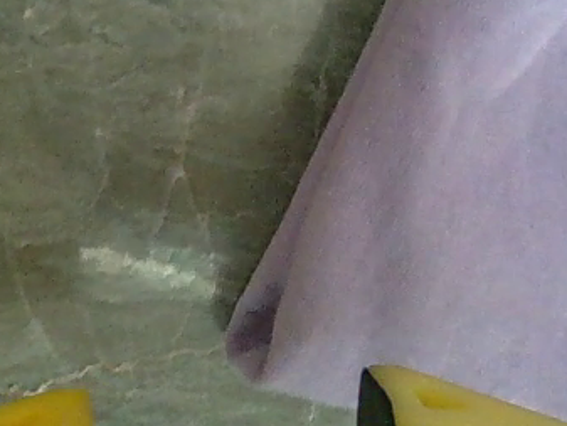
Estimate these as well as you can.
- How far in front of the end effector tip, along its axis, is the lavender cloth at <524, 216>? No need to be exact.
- 0.04m
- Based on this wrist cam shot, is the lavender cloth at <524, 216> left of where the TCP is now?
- Nope
